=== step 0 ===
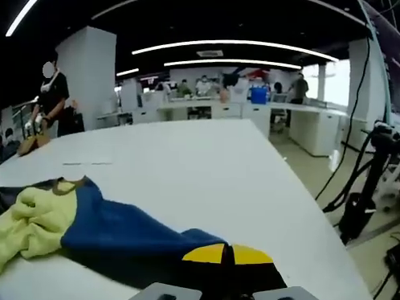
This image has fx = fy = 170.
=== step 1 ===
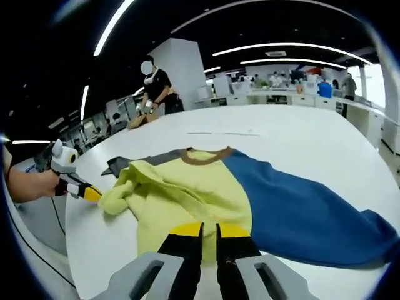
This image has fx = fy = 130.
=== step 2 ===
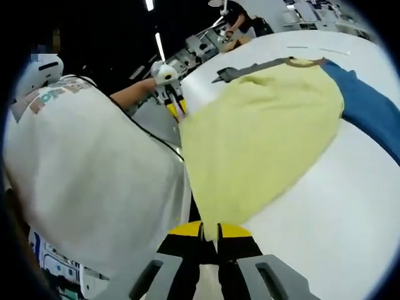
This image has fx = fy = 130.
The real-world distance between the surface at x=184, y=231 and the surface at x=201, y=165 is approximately 0.15 m.
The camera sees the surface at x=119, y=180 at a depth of 0.17 m.
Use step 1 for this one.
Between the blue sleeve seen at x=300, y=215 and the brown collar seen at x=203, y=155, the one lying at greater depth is the brown collar.
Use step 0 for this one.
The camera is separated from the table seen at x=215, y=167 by 0.39 m.
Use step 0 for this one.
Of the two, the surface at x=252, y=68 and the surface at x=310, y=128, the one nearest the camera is the surface at x=310, y=128.
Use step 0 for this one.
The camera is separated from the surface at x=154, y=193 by 0.31 m.
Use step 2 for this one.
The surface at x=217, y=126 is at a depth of 0.27 m.
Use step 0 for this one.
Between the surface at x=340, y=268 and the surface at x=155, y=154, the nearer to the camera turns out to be the surface at x=340, y=268.
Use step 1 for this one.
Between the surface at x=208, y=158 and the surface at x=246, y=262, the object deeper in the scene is the surface at x=208, y=158.
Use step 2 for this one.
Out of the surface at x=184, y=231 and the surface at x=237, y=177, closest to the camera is the surface at x=184, y=231.
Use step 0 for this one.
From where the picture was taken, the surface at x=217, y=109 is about 2.26 m away.
